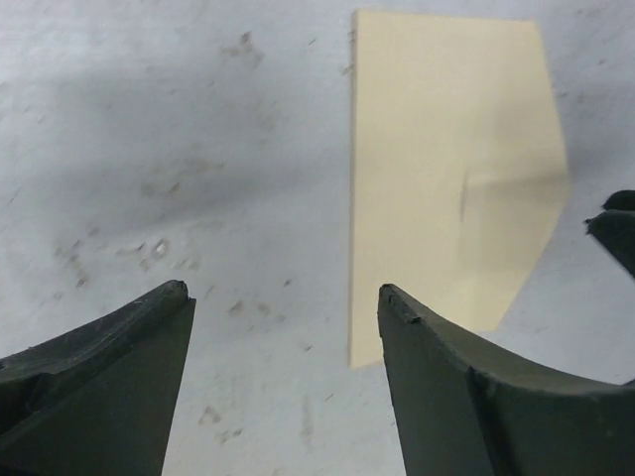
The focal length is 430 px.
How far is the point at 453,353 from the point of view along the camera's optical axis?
0.281 feet

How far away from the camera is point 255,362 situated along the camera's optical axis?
0.26 metres

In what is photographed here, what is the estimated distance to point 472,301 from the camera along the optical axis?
0.33 meters

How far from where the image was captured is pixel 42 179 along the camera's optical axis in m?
0.18

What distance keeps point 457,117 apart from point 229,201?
155mm

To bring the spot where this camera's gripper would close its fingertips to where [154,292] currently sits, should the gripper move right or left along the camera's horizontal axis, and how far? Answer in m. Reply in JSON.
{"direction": "left", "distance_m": 0.037}

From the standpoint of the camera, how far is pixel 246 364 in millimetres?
257

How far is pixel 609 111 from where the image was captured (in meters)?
0.34

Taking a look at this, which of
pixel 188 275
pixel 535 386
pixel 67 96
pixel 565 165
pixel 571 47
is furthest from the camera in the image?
pixel 565 165

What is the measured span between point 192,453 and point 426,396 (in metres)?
0.21

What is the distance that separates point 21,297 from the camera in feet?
0.62

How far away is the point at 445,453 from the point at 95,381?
69 mm

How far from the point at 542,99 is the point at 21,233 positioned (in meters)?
0.33

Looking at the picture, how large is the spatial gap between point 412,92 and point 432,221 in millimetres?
85

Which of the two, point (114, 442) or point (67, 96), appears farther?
point (67, 96)

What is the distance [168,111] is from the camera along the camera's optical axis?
197 millimetres

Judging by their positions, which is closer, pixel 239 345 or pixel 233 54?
pixel 233 54

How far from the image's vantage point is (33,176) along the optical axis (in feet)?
0.59

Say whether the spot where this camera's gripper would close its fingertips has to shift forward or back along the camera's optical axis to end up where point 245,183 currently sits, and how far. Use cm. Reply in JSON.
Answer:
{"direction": "forward", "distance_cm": 7.6}

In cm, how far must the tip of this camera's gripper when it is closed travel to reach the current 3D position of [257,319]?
11.0

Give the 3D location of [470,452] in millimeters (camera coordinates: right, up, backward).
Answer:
(25, -35, -71)

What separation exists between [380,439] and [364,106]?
24.8 cm

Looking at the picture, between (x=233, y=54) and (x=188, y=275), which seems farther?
(x=188, y=275)

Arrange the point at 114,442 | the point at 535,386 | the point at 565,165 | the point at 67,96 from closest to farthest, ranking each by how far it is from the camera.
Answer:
the point at 535,386 < the point at 114,442 < the point at 67,96 < the point at 565,165

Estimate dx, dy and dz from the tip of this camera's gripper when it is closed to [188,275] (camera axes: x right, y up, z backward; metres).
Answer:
(-0.056, -0.001, -0.075)

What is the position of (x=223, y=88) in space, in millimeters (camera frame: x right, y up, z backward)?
(-45, 72, -206)

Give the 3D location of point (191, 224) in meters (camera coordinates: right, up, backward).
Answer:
(-0.065, 0.007, -0.218)
